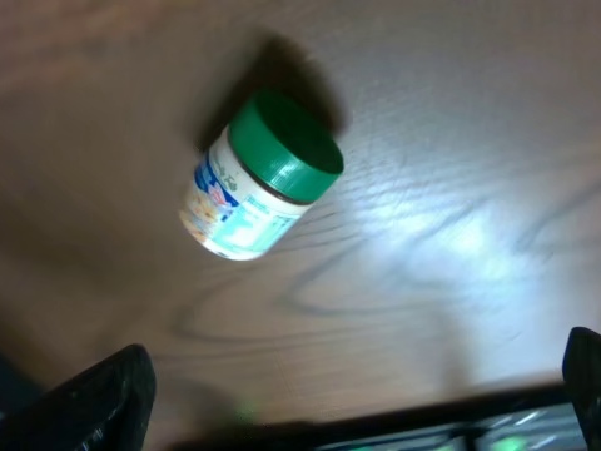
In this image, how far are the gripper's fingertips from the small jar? 13.9 centimetres.
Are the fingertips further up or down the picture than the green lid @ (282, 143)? Down.
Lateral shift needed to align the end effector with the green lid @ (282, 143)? Left by 3.5 centimetres.
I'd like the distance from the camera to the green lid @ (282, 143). 20.8 centimetres.
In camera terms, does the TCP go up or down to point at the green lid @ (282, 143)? Up.
